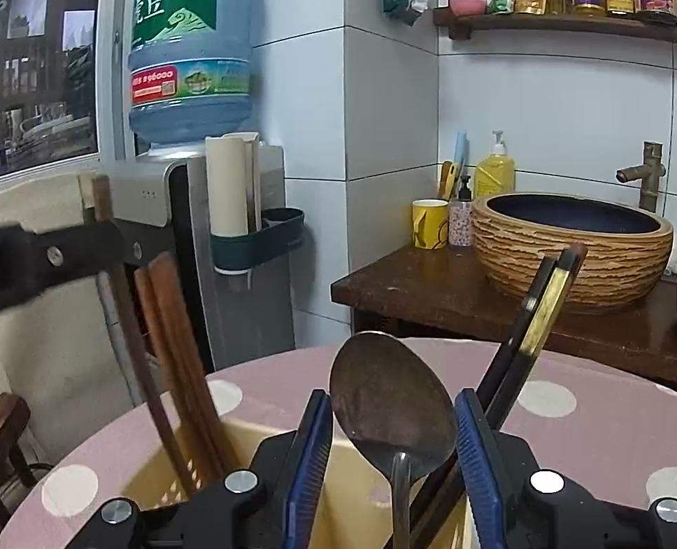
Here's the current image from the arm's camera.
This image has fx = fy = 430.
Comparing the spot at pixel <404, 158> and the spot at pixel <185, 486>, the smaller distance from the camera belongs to the spot at pixel <185, 486>.
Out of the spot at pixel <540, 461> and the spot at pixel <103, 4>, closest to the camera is the spot at pixel <540, 461>.
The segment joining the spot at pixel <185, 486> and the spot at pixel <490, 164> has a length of 0.929 meters.
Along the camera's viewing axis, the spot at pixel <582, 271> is 0.546 meters out.
